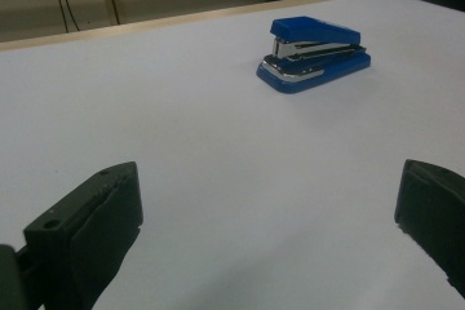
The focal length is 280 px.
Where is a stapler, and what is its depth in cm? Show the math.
Position in the image: (319, 54)
Endpoints: (313, 18), (313, 85)
Apparent size = 85 − 18 = 67 px
True size ≈ 6.3 cm
Distance = focal length × true size / apparent size = 280 × 6.3 / 67 = 26.3 cm
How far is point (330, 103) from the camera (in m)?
0.27
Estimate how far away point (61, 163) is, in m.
0.20
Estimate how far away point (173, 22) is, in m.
0.47
